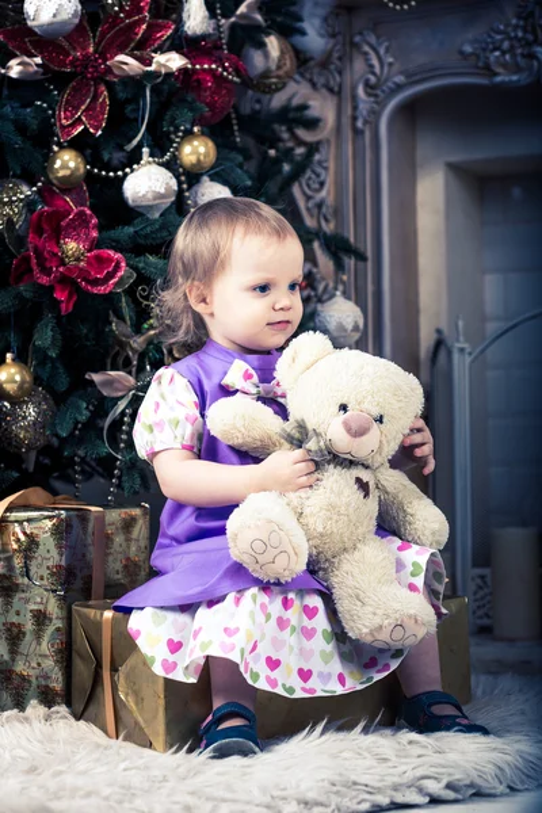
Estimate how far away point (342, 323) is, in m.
2.432
